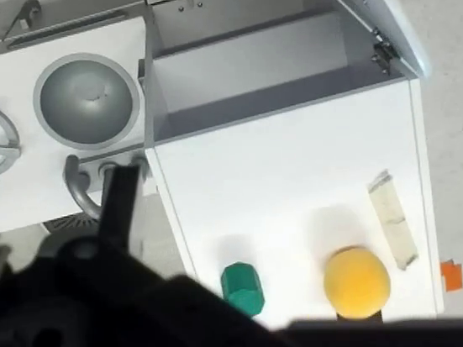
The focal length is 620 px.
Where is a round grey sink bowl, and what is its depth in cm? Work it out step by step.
Position in the image: (84, 92)
Opposite edges: (86, 54), (86, 149)
Apparent span = 149 - 54 = 95 px
Actual span ~ 15.5 cm
Distance = focal length * actual span / apparent span = 620 * 15.5 / 95 = 101.2 cm
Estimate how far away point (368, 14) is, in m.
0.591
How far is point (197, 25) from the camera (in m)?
0.973
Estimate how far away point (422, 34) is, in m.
1.424
